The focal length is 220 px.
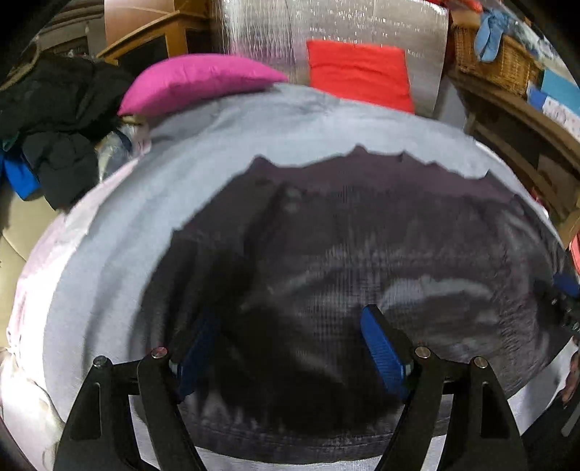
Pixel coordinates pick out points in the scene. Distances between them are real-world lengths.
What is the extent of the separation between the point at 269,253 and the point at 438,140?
54.1 cm

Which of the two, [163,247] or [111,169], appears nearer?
[163,247]

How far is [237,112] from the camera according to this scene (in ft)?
1.43

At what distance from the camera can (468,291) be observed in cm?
13.4

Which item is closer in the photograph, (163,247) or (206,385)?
(206,385)

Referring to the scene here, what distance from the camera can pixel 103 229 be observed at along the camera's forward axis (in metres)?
0.23

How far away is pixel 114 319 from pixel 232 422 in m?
0.16

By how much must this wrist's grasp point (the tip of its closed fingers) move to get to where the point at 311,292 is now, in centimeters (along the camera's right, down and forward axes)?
(1.3, -0.2, 1.9)

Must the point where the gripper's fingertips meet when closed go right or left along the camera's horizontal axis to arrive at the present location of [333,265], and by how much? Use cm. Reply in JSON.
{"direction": "right", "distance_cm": 3.0}

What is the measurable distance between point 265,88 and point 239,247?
489 mm

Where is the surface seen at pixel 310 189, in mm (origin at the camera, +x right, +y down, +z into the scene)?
(19, -60, 232)

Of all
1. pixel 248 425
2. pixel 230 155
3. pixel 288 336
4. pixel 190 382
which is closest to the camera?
pixel 190 382

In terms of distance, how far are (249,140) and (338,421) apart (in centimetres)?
43.7

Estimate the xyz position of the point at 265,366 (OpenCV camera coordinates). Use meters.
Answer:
(-0.016, 0.072, 0.116)

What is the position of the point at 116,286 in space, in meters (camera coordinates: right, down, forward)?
(-0.189, 0.044, 0.179)

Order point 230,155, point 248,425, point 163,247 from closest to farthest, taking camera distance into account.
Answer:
point 248,425 → point 163,247 → point 230,155

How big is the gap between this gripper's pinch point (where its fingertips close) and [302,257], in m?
0.05

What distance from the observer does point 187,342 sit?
0.251ft

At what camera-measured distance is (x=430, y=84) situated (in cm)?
58.5

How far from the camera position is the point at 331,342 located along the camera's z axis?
0.13m

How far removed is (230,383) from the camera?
0.11m

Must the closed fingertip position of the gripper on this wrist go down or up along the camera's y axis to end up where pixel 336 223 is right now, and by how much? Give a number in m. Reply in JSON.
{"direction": "up", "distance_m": 0.054}

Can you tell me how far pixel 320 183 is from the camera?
0.792 ft

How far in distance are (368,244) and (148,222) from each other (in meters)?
0.26

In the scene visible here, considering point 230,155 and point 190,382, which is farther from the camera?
point 230,155

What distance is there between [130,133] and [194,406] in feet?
2.04

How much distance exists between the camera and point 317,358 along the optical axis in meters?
0.12
